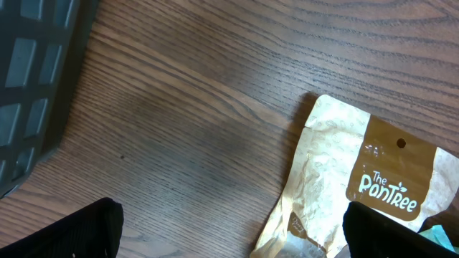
- How much distance separates the camera from the tan Pantree snack bag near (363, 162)?
- Approximately 17.2 centimetres
- Quick one: is the tan Pantree snack bag leftward of the tool tip?
- No
